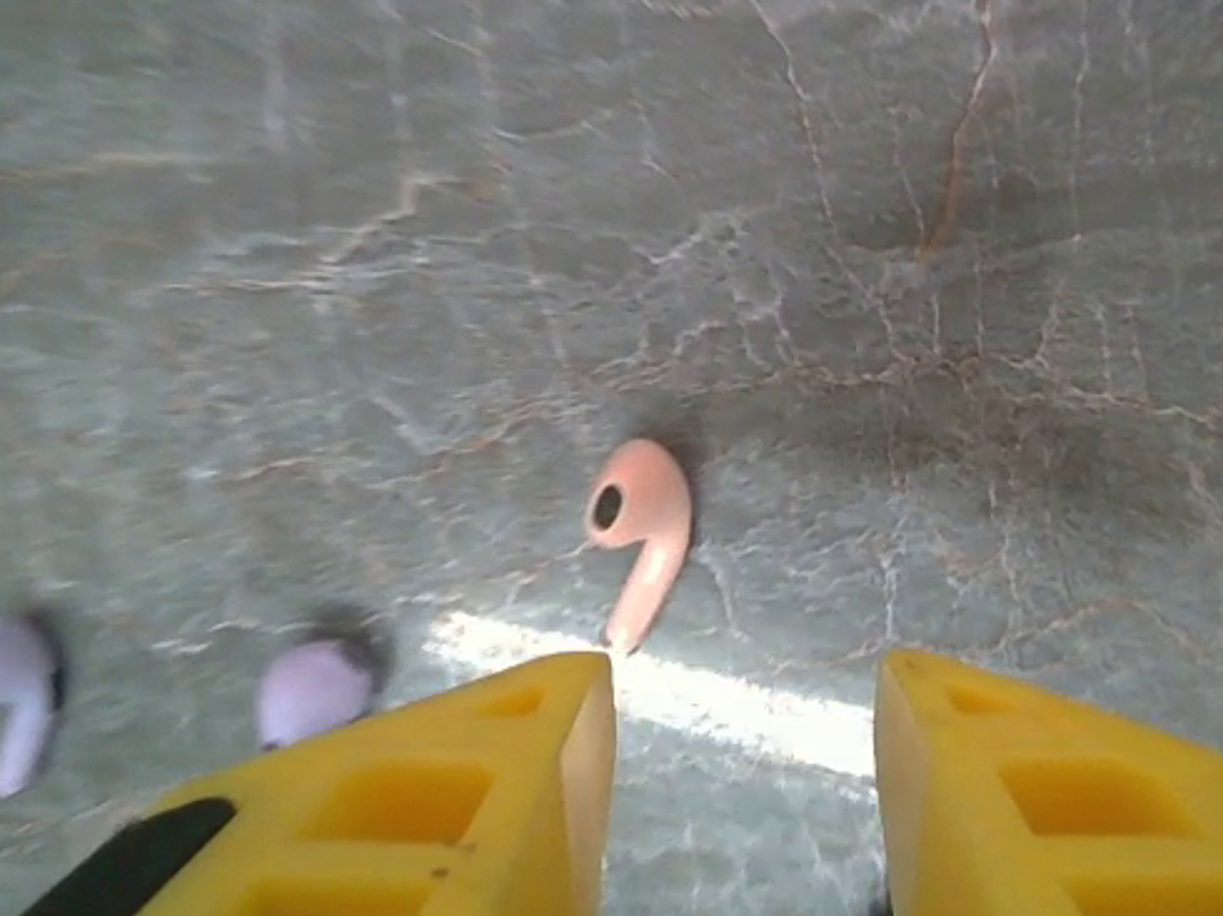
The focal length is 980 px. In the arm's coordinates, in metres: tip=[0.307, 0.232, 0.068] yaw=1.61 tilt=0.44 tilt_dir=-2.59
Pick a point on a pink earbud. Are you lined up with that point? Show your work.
Pink earbud: at (640, 502)
Where the gripper would land: (821, 548)
Error right in the image ~ -0.023 m
Error up in the image ~ 0.009 m
Image right, in the arm's axes = (cos(yaw), sin(yaw)) = (cos(1.61), sin(1.61)) = (-0.039, 0.999)
Image up, in the arm's axes = (-sin(yaw), cos(yaw)) = (-0.999, -0.039)
Move = error right * image right + error up * image up = -0.023 * (-0.039, 0.999) + 0.009 * (-0.999, -0.039) = (-0.008, -0.023) m
New position = tip + move = (0.307, 0.232) + (-0.008, -0.023) = (0.299, 0.209) m
Length of the move = sqrt((-0.008)**2 + (-0.023)**2) = 0.024 m
Lined up (within 0.02 m)? 0.024 >= 0.02, so no
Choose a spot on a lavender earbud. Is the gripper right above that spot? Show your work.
Lavender earbud: at (318, 685)
Where the gripper would land: (821, 548)
Error right in the image ~ -0.076 m
Error up in the image ~ -0.023 m
Image right, in the arm's axes = (cos(yaw), sin(yaw)) = (cos(1.61), sin(1.61)) = (-0.039, 0.999)
Image up, in the arm's axes = (-sin(yaw), cos(yaw)) = (-0.999, -0.039)
Move = error right * image right + error up * image up = -0.076 * (-0.039, 0.999) + (-0.023) * (-0.999, -0.039) = (0.026, -0.075) m
New position = tip + move = (0.307, 0.232) + (0.026, -0.075) = (0.333, 0.157) m
Length of the move = sqrt(0.026**2 + (-0.075)**2) = 0.079 m
Lined up (within 0.02 m)? 0.079 >= 0.02, so no
